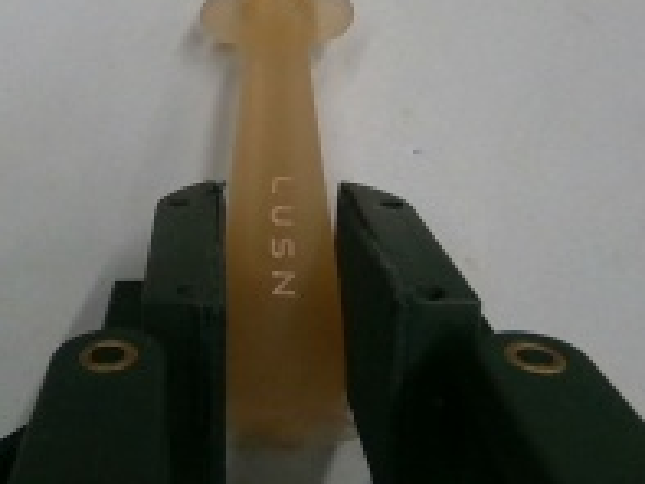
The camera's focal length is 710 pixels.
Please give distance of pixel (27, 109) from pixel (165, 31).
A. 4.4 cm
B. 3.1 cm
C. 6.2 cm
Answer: B
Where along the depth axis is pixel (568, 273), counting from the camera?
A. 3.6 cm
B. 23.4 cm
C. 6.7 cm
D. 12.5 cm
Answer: D
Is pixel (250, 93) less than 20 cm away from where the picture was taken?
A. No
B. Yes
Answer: B
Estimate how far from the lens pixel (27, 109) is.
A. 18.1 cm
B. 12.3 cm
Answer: B
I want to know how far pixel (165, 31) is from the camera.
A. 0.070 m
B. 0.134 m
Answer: B
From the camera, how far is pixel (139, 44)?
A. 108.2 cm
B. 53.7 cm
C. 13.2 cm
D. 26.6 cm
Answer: C
